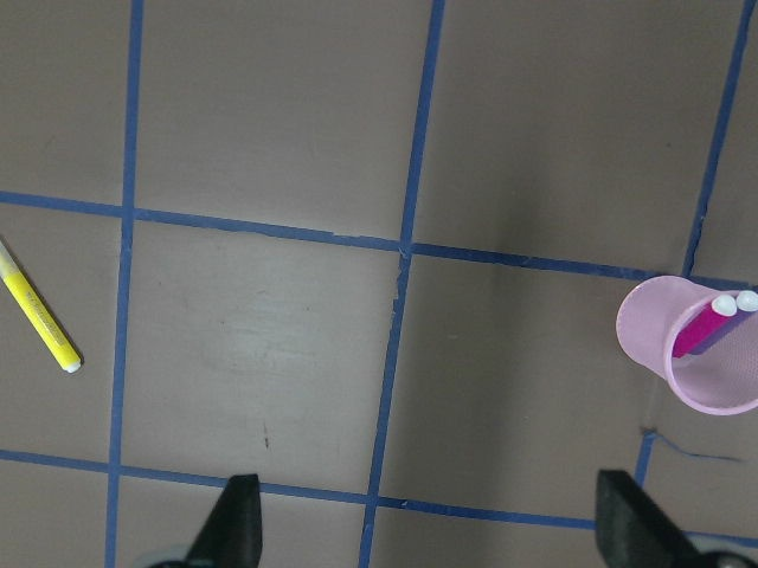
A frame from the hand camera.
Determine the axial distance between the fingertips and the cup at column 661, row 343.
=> 228 mm
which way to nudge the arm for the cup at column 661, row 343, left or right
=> right
